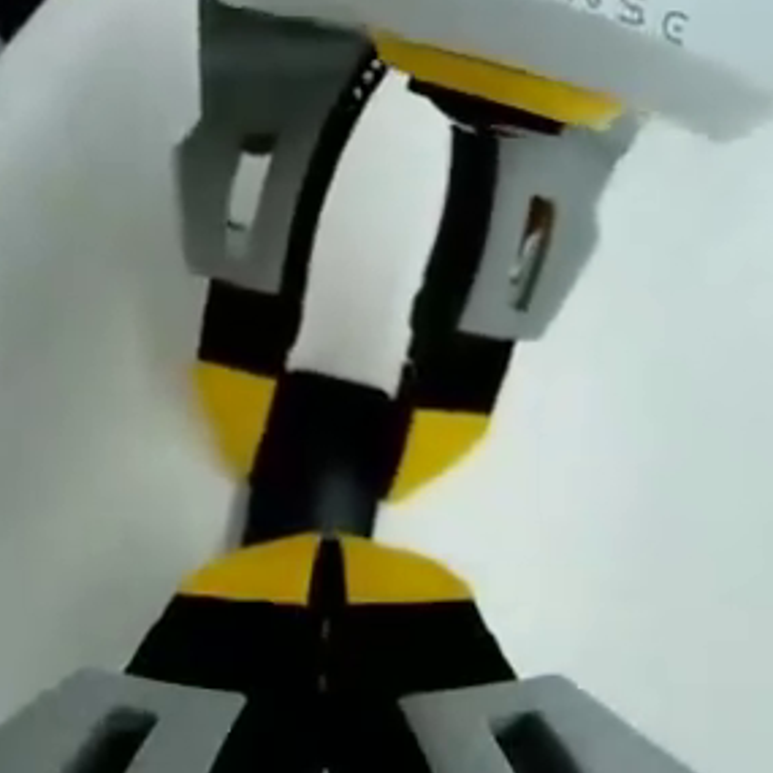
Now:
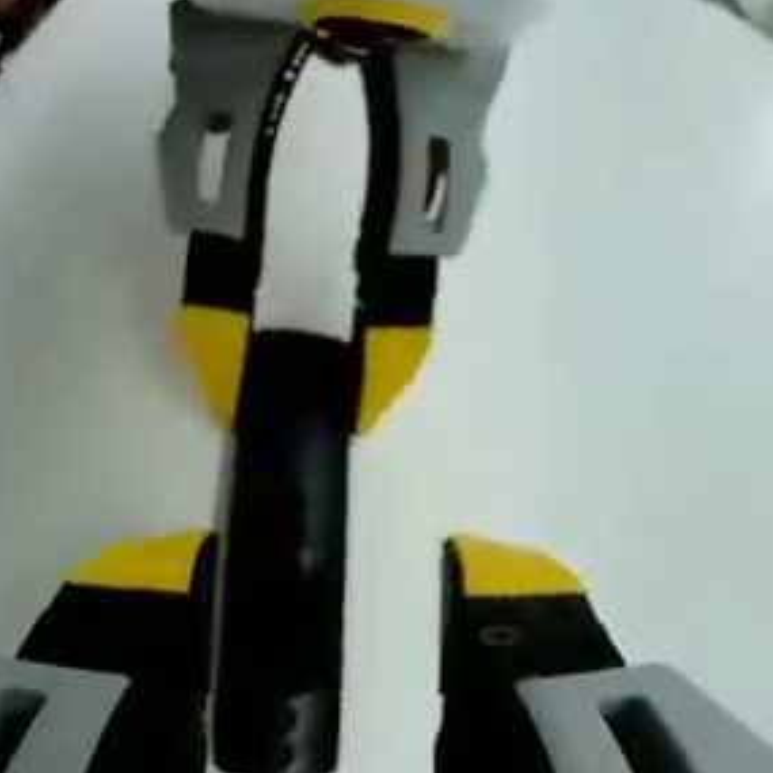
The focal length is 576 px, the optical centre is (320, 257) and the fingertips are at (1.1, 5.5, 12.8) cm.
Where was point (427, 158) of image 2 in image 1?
[524, 221]
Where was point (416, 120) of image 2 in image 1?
[519, 175]
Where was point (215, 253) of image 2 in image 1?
[241, 306]
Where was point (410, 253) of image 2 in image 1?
[484, 333]
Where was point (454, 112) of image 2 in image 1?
[569, 171]
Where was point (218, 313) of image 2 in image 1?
[239, 373]
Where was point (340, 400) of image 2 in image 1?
[374, 461]
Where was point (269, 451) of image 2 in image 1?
[288, 504]
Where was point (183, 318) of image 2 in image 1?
[199, 370]
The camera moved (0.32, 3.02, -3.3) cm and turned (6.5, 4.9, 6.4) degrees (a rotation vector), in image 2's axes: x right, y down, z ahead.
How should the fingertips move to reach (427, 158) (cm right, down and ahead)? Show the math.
Same point in image 1: (524, 221)
Lens distortion: small
Without the rotation = (524, 221) rotated by (-6.5, -4.9, -6.4) degrees = (468, 267)
Parallax in y = 267 - 158 = 109 px
Pixels from centre = 267 - 257 = 10 px
Depth = (focal length · move down - pixels from centre · move ahead) / parallax = (576 · 3.02 - 10 · (-3.3)) / 109 = (1739.52 - (-33)) / 109 = 1772.52 / 109 = 16.3 cm
Right of the camera = (x - centre x) · depth / focal length = (427 - 320) · 16.3 / 576 = 3.0 cm
Down from the camera = (y - centre y) · depth / focal length = (158 - 257) · 16.3 / 576 = -2.8 cm
Offset = (right, down, depth) - fingertips = (3.0, -2.8, 16.3) - (1.1, 5.5, 12.8) = (1.9, -8.3, 3.5) cm
If I closed now, would that point be between the fingertips? no
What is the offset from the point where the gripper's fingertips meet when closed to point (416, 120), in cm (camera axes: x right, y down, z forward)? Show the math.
Same point in image 1: (519, 175)
Lens distortion: small
Without the rotation = (519, 175) rotated by (-6.5, -4.9, -6.4) degrees = (457, 224)
Parallax in y = 224 - 120 = 104 px
Pixels from centre = 224 - 257 = -33 px
Depth = (focal length · move down - pixels from centre · move ahead) / parallax = (576 · 3.02 - (-33) · (-3.3)) / 104 = (1739.52 - 108.9) / 104 = 1630.62 / 104 = 15.7 cm
Right of the camera ≈ 2.7 cm
Down from the camera ≈ -3.9 cm
Offset = (right, down, depth) - fingertips = (2.7, -3.9, 15.7) - (1.1, 5.5, 12.8) = (1.6, -9.4, 2.9) cm
If I closed now, would that point be between the fingertips? no
